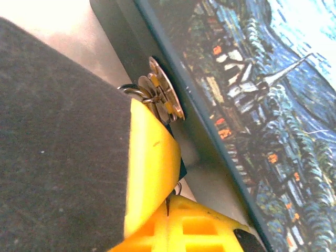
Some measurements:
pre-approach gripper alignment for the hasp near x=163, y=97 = Left by 0.2 cm, then up by 5.1 cm.
